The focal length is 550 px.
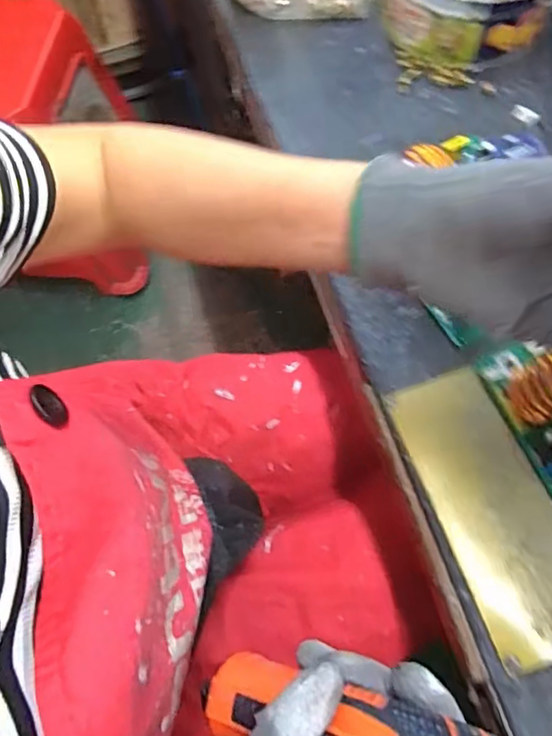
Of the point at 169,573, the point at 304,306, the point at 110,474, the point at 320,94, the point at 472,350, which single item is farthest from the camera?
the point at 304,306

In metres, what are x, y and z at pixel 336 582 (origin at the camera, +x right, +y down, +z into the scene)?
(0.048, 0.168, 0.445)

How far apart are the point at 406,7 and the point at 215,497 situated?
45.3cm

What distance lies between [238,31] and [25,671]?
0.55 meters

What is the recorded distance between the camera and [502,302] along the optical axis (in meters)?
0.24

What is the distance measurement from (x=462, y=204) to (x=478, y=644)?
0.839ft

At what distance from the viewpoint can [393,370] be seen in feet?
1.26

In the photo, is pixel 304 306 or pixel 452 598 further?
pixel 304 306

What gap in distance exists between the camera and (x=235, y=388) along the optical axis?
0.52m

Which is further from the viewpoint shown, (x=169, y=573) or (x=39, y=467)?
(x=169, y=573)

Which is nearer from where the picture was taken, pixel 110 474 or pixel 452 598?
pixel 110 474

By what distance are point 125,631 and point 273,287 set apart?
1.04 metres

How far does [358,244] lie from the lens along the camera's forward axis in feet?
0.82

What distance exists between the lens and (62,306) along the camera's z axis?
1.27 metres

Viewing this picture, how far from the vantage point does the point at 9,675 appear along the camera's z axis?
0.737 feet

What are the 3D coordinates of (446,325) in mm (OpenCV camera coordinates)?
(121, -31, 386)

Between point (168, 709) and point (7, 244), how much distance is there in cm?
25.2

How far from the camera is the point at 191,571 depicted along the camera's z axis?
1.172ft

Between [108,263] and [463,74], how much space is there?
0.95 m

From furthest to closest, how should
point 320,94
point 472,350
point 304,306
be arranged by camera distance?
point 304,306 → point 320,94 → point 472,350

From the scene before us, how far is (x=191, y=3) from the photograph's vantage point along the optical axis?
4.239 ft

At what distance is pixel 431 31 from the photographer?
0.45m

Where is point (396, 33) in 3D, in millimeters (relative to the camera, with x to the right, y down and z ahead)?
(108, -300, 471)
